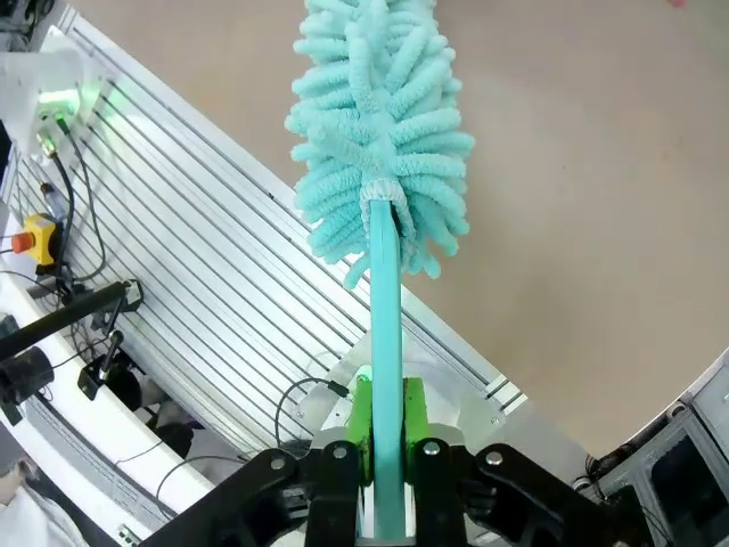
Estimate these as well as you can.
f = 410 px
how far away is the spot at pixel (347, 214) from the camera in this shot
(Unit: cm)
13.5 cm
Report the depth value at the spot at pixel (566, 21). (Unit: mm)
274 mm
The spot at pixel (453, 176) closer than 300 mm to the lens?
yep
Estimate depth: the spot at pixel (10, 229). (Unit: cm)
68.6 cm
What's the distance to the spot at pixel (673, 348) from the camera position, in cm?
33.8 cm
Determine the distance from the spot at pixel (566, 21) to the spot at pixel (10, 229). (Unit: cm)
107.1 cm
